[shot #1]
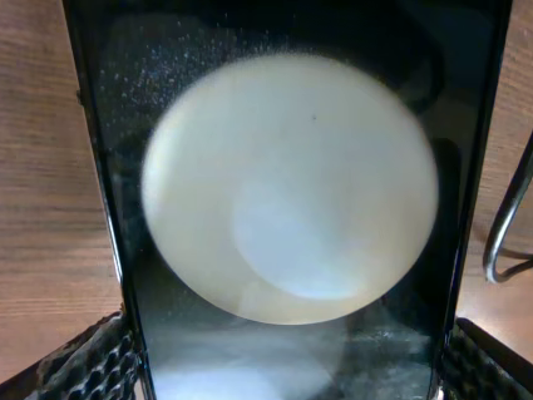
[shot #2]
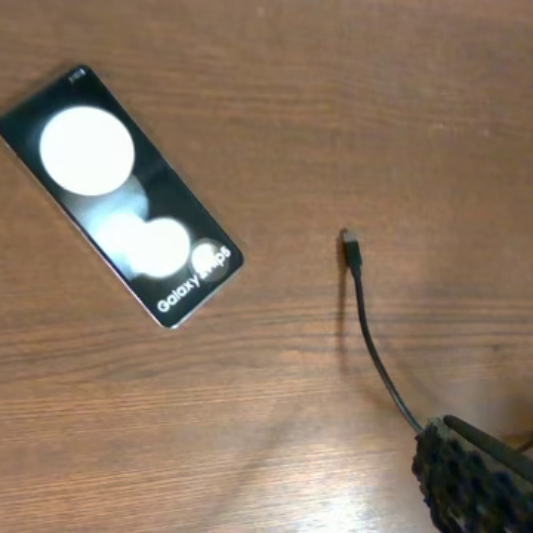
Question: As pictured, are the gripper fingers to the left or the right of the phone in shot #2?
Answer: right

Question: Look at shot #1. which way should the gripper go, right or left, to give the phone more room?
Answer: left

